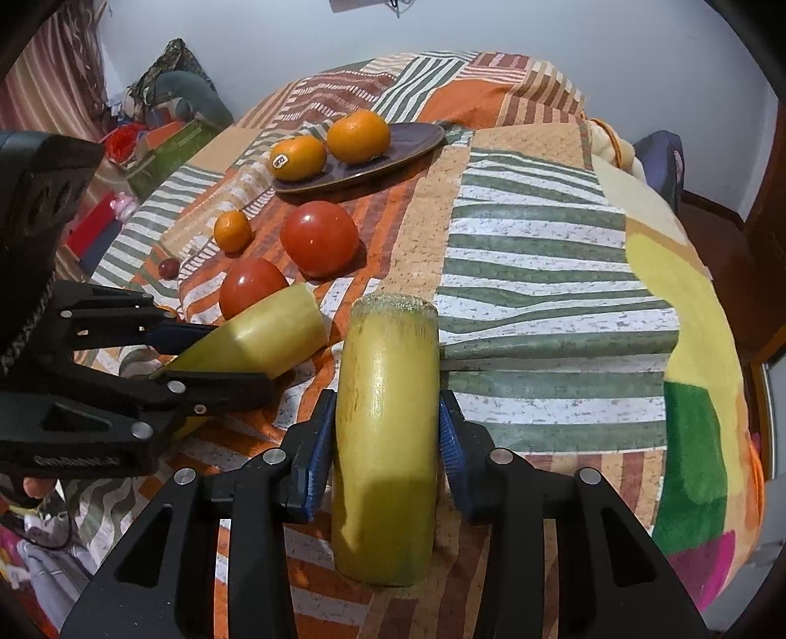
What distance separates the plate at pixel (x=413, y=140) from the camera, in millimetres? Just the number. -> 288
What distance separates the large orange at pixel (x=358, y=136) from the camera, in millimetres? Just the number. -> 252
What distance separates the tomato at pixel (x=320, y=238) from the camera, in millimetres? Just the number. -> 169
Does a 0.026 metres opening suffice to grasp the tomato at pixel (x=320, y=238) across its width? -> No.
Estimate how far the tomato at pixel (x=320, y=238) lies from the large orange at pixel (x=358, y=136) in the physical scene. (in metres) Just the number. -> 0.157
